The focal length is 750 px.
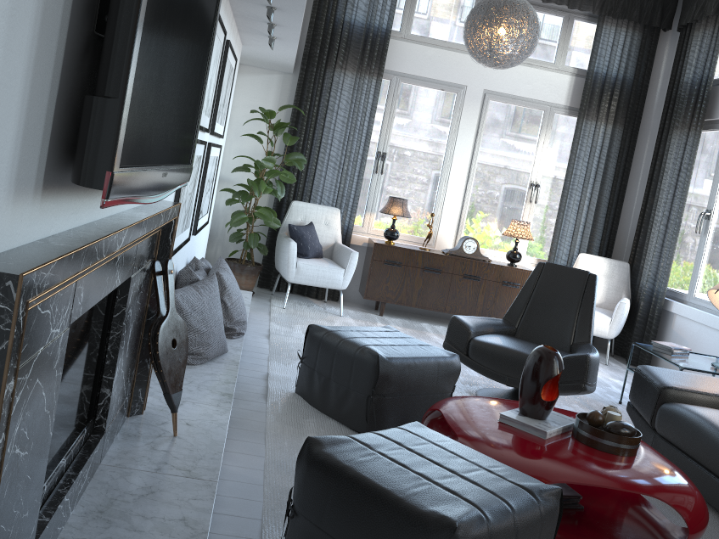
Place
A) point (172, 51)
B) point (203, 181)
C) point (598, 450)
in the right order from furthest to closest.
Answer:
point (203, 181)
point (598, 450)
point (172, 51)

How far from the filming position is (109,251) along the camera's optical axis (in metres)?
1.55

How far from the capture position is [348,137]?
21.1 feet

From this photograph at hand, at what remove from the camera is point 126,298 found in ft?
7.11

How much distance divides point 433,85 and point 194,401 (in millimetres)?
4426

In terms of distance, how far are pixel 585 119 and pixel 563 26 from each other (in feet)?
2.78

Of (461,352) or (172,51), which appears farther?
(461,352)

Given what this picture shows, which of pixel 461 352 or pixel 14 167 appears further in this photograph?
pixel 461 352

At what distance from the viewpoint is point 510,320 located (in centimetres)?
468

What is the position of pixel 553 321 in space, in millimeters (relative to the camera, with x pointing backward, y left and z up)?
(-4596, -1160, -308)

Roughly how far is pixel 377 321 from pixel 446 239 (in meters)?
1.17

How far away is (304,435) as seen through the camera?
3.26 meters

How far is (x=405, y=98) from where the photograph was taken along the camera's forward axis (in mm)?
6606

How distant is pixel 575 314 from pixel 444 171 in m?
2.51

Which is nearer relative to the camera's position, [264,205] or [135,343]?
[135,343]

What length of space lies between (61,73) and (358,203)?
5483mm

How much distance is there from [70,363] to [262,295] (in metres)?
4.47

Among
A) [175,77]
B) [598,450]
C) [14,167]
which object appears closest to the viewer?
[14,167]

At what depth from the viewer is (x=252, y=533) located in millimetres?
2342

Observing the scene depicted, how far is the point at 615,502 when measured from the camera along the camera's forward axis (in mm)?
3160

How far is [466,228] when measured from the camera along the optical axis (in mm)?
6836

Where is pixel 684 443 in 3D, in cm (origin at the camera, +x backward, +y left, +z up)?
(-350, -146, -78)

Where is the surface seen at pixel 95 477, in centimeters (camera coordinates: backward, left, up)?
(-215, 75, -59)
